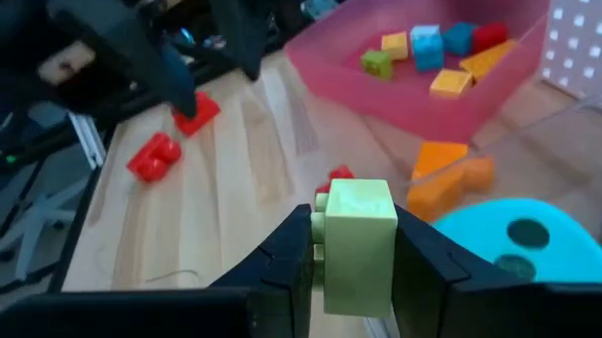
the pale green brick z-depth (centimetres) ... 8.9
